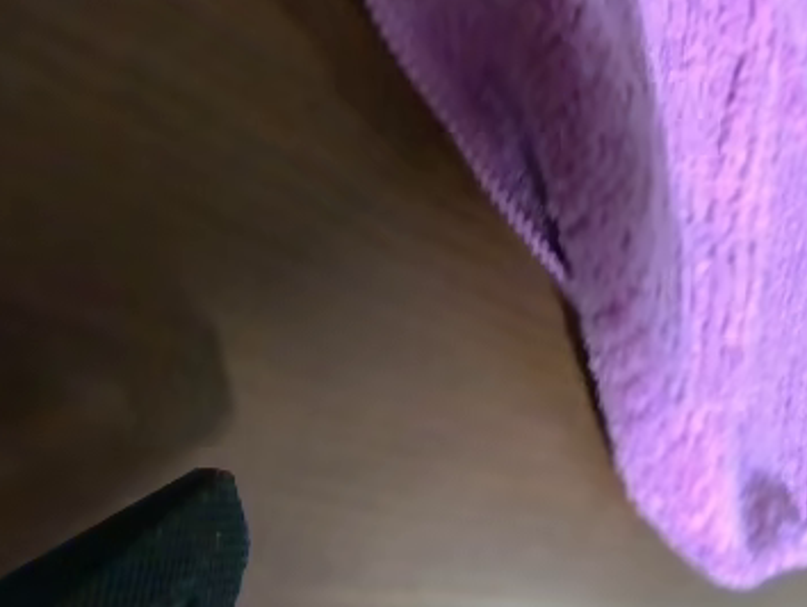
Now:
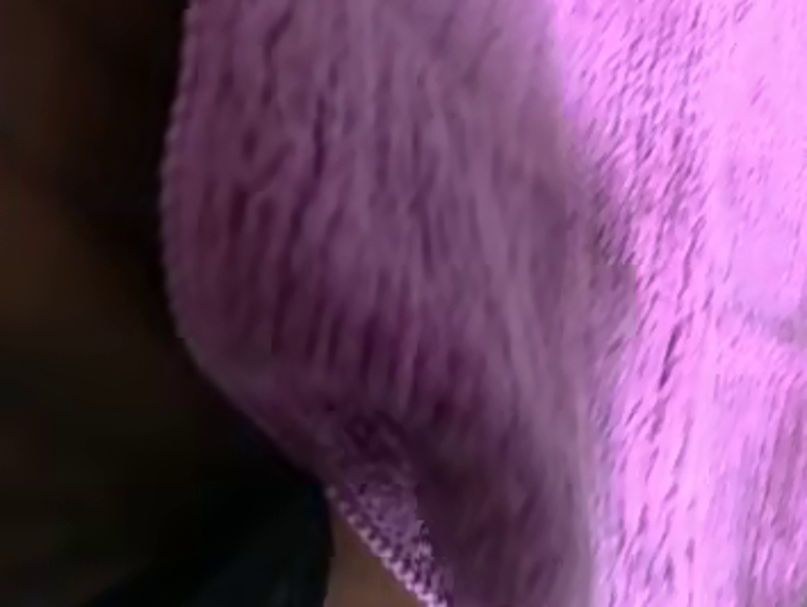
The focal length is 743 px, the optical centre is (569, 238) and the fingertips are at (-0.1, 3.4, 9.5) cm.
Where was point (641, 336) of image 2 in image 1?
[711, 59]
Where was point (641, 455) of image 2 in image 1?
[710, 157]
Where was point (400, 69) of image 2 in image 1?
out of view
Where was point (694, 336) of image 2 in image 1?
[758, 65]
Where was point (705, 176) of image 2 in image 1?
out of view
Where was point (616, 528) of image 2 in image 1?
[686, 205]
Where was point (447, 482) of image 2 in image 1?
[539, 119]
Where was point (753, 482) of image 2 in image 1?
out of view
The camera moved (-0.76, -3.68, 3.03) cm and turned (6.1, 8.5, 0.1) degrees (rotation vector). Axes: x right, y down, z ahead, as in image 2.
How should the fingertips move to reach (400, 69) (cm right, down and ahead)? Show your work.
Same point in image 1: out of view, so can't triangulate
Estimated depth ≈ 8.1 cm
Right of the camera = (x - centre x) × depth / focal length = (400 - 569) × 8.1 / 743 = -1.8 cm
Down from the camera = (y - centre y) × depth / focal length = (69 - 238) × 8.1 / 743 = -1.8 cm
From the fingertips = (right, down, depth) - fingertips = (-1.8, -1.8, 8.1) - (-0.1, 3.4, 9.5) = (-1.7, -5.2, -1.4) cm
Between the fingers? no
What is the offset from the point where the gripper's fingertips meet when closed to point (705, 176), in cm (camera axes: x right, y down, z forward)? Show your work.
Same point in image 1: out of view, so can't triangulate
Estimated depth ≈ 15.1 cm
Right of the camera = (x - centre x) × depth / focal length = (705 - 569) × 15.1 / 743 = 2.8 cm
Down from the camera = (y - centre y) × depth / focal length = (176 - 238) × 15.1 / 743 = -1.3 cm
From the fingertips = (right, down, depth) - fingertips = (2.8, -1.3, 15.1) - (-0.1, 3.4, 9.5) = (2.9, -4.7, 5.6) cm
Between the fingers? no
